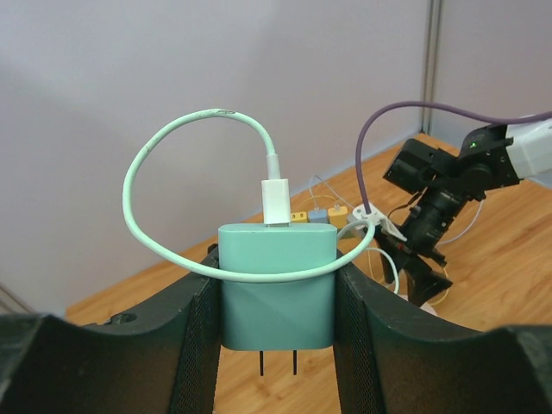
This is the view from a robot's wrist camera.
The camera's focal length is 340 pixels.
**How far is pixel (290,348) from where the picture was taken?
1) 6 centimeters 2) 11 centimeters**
2) 11 centimeters

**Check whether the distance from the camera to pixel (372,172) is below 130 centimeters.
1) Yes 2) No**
1) Yes

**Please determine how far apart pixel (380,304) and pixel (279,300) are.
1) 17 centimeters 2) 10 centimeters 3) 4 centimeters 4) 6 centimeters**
3) 4 centimeters

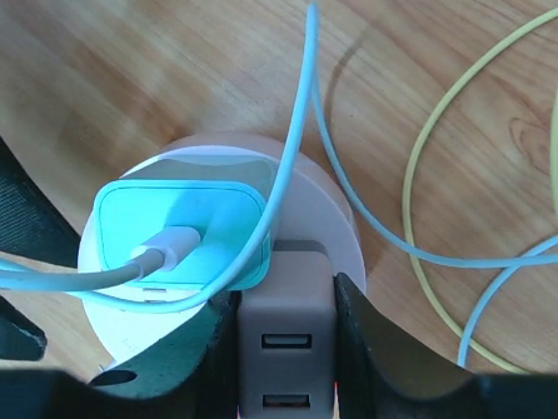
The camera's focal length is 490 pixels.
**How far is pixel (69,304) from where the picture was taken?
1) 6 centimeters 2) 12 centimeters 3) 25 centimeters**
3) 25 centimeters

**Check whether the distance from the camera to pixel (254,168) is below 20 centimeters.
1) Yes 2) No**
1) Yes

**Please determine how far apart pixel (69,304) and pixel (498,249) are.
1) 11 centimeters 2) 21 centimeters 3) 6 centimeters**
2) 21 centimeters

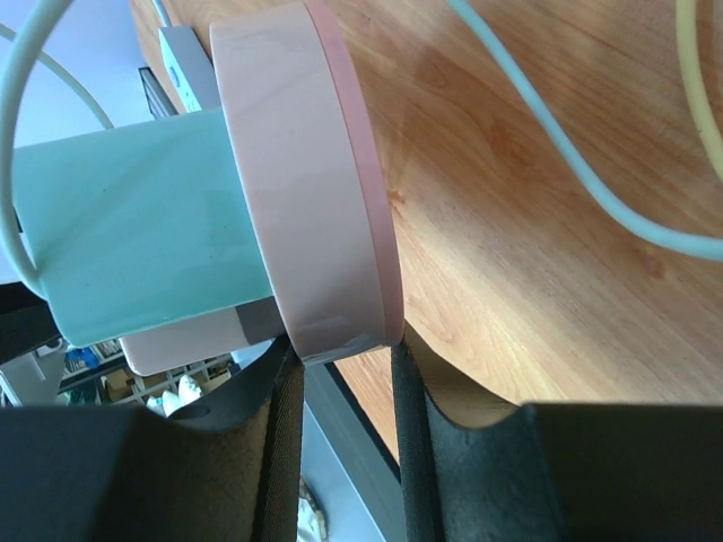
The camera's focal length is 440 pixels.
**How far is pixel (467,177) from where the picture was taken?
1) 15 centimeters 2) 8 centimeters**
1) 15 centimeters

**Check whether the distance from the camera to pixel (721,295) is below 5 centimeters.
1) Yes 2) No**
2) No

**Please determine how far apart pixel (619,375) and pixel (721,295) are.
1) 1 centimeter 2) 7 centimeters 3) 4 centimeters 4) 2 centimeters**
3) 4 centimeters

